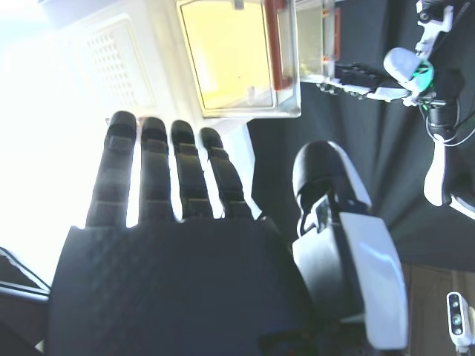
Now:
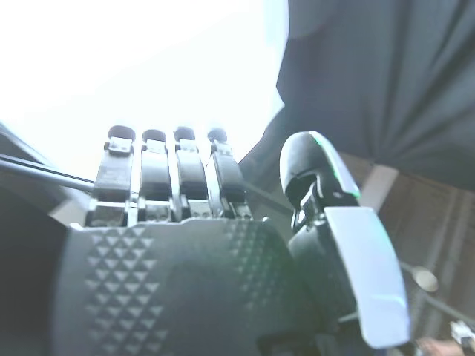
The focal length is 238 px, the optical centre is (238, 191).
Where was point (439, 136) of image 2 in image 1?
[404, 222]
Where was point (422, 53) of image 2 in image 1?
[364, 161]
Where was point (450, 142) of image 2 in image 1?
[416, 226]
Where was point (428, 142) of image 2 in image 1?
[397, 229]
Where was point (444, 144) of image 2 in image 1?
[411, 229]
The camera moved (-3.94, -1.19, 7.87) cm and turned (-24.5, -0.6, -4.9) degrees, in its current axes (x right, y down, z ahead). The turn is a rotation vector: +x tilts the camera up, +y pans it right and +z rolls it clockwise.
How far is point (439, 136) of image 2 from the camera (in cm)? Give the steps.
Same point in image 1: (404, 222)
Lens distortion: too large to triangulate
Estimated depth: about 73.6 cm
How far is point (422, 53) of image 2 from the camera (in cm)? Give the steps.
Same point in image 1: (364, 161)
Lens distortion: too large to triangulate
Estimated depth: about 57.7 cm
